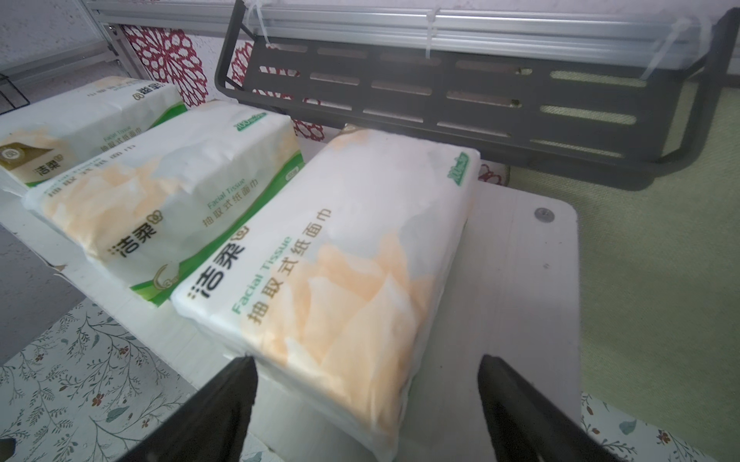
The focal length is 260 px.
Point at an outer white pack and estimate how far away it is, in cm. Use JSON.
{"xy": [150, 206], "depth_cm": 13.3}
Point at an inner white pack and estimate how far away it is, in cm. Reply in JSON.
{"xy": [129, 104], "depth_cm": 22.8}
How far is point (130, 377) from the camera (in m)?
0.469
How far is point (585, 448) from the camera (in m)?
0.058
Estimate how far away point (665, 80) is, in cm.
21.9
